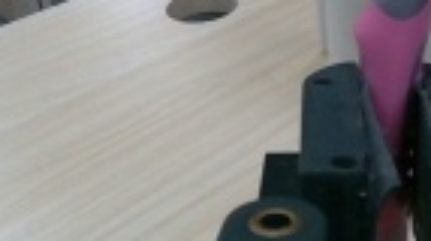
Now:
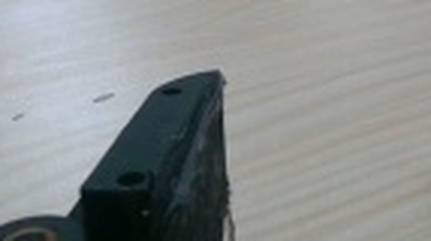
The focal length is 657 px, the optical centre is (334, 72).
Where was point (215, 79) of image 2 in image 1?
on the gripper
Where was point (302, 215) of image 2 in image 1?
out of view
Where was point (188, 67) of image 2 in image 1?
out of view
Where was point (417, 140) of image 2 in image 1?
out of view
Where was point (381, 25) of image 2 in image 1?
out of view
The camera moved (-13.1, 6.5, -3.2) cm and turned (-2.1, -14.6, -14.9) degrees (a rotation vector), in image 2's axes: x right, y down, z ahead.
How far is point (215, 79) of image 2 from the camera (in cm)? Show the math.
Match in image 1: it moves with the camera, so can't triangulate
Depth ≈ 9.8 cm
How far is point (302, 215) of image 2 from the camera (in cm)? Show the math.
Match in image 1: out of view, so can't triangulate
Depth ≈ 22.2 cm
